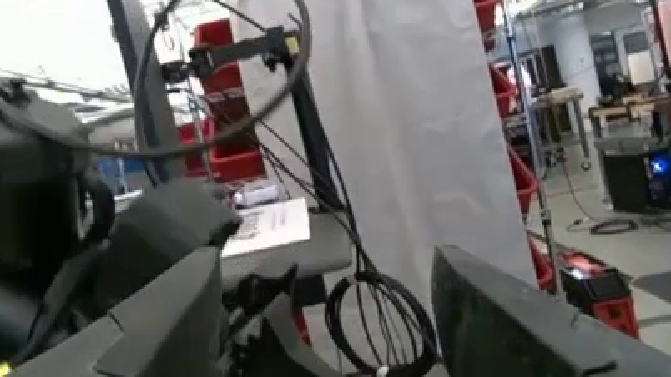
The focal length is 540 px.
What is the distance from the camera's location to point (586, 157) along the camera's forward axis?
5273 mm

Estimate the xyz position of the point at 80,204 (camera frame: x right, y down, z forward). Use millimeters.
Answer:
(-119, 7, 238)

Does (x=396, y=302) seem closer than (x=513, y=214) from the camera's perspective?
Yes

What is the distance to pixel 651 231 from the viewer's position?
3.970 meters

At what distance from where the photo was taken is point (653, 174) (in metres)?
4.234

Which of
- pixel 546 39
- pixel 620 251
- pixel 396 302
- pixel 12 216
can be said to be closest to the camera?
pixel 12 216

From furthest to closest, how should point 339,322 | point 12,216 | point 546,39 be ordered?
point 546,39, point 339,322, point 12,216

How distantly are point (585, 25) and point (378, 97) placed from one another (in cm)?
392.2

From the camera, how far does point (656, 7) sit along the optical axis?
4.326m

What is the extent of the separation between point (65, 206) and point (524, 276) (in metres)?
1.982

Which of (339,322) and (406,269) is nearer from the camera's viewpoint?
(339,322)

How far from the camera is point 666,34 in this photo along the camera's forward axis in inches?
167.91

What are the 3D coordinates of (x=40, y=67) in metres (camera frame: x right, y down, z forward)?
(-2.308, -0.948, 3.943)

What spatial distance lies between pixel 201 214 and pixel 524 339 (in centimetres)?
16.9

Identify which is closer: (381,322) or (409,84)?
(381,322)

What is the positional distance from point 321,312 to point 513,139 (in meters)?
1.008

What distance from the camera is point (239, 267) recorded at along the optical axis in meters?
0.754

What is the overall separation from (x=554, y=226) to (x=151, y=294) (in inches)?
182.49

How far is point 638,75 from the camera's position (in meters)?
4.608

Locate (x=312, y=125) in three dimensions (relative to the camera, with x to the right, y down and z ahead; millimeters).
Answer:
(-53, -135, 1161)

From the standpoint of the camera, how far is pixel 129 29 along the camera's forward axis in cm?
63.2

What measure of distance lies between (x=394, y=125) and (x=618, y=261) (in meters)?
2.234

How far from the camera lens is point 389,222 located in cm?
196.6
